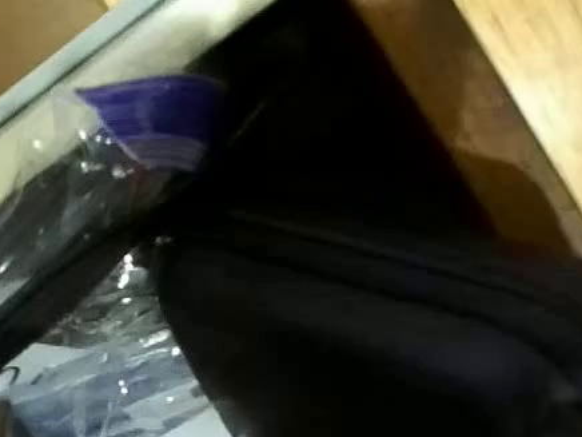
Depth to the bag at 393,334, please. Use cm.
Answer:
19.7 cm
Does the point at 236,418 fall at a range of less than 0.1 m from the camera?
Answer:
No
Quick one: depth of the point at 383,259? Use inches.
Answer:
8.3 in
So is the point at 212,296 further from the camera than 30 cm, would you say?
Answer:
No
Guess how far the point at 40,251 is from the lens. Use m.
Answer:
0.251 m
